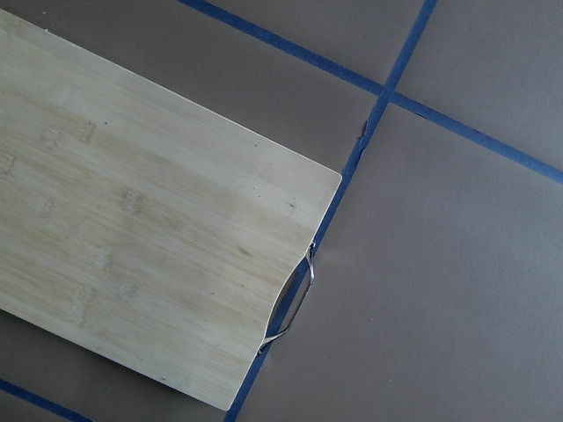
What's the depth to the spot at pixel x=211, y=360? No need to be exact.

~375 mm.

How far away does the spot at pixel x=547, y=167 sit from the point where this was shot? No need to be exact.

~377 mm.

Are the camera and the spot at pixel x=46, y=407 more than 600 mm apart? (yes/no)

No.

